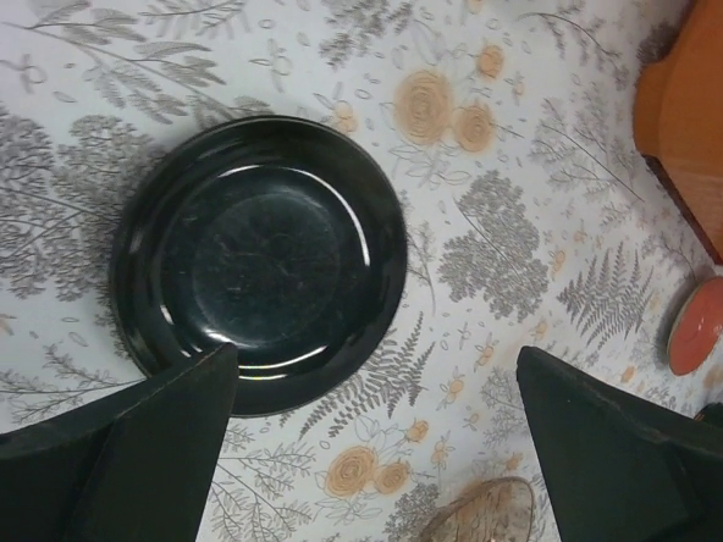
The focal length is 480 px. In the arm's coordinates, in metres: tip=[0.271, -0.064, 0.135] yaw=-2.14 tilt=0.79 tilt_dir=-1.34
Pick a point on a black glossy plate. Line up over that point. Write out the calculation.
Black glossy plate: at (261, 243)
Where the gripper would land: (246, 269)
Offset right in the image ≈ 0.009 m
Offset up in the image ≈ 0.012 m
Image right, in the arm's axes = (cos(yaw), sin(yaw)) = (cos(-2.14), sin(-2.14)) = (-0.539, -0.842)
Image up, in the arm's axes = (-sin(yaw), cos(yaw)) = (0.842, -0.539)
Move = offset right · image right + offset up · image up = 0.009 · (-0.539, -0.842) + 0.012 · (0.842, -0.539) = (0.005, -0.014) m
Target = tip + move = (0.271, -0.064) + (0.005, -0.014) = (0.276, -0.078) m
Distance to move = √(0.005² + (-0.014)²) = 0.015 m
Lined up already (within 0.02 m)? 0.015 < 0.02, so yes
